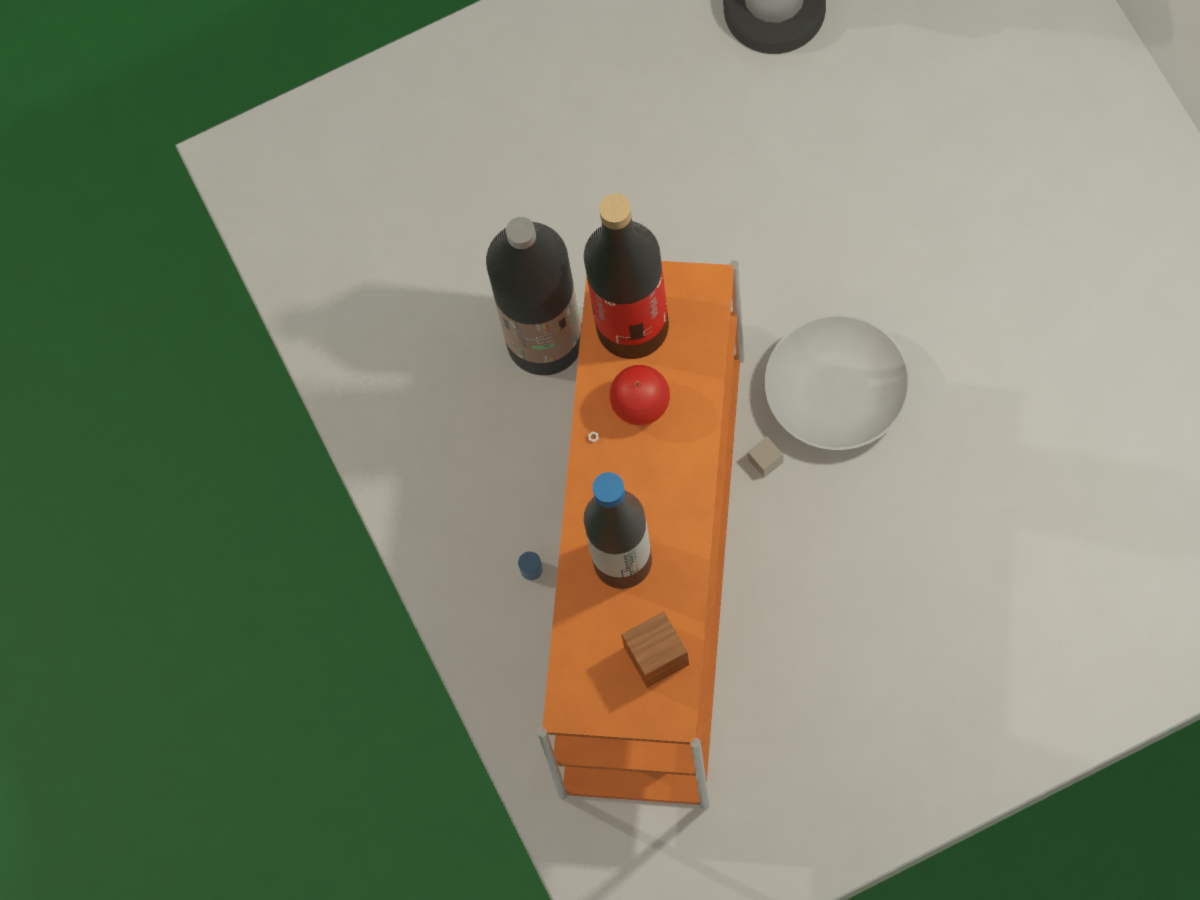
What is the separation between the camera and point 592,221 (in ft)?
11.89

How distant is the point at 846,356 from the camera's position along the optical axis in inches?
139.49

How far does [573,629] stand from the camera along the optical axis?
3.18 metres

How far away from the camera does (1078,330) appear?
3.54 meters

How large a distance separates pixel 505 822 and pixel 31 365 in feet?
3.05

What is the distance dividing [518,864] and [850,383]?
899 mm

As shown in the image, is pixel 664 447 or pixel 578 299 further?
pixel 578 299

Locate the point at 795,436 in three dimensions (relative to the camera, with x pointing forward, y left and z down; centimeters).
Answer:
(347.9, -21.5, -1.5)

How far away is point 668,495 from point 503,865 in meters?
1.00

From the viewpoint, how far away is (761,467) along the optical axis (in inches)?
137.09

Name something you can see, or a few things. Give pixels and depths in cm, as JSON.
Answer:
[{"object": "bottle", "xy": [617, 533], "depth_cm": 304.3}]

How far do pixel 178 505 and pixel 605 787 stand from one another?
42.73 inches

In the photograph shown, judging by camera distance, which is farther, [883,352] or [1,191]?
[1,191]

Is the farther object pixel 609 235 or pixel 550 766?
pixel 550 766

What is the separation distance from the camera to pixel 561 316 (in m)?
3.43

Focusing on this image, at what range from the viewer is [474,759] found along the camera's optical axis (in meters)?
4.12

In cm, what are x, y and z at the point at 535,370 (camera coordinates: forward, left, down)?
(355.2, 7.3, -8.9)

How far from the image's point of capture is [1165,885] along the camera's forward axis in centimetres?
400.6
